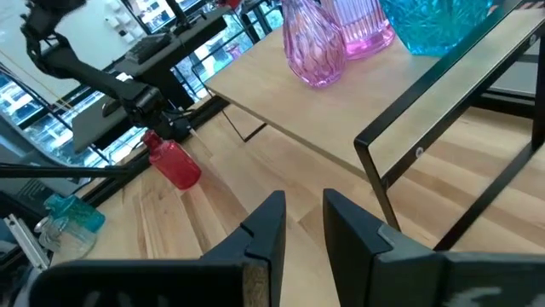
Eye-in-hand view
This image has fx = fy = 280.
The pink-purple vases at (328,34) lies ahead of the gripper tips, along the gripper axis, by 182mm.
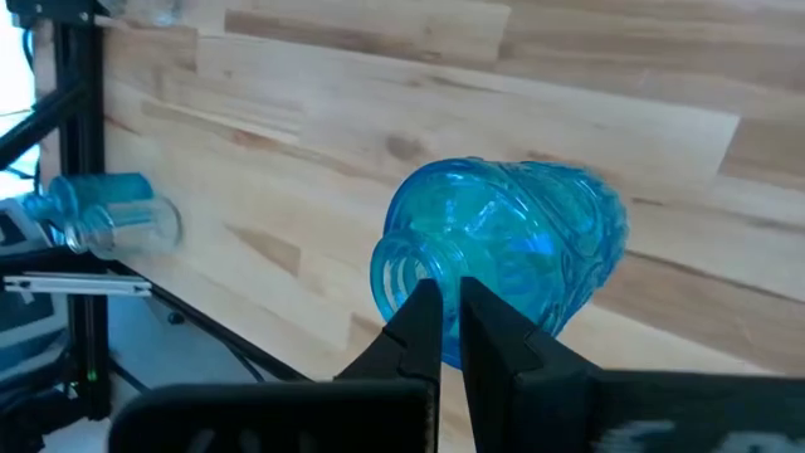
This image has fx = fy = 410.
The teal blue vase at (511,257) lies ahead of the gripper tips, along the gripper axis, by 20mm.
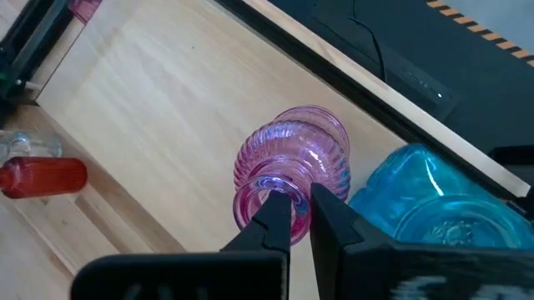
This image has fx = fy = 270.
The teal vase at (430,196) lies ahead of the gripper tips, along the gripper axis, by 7mm.
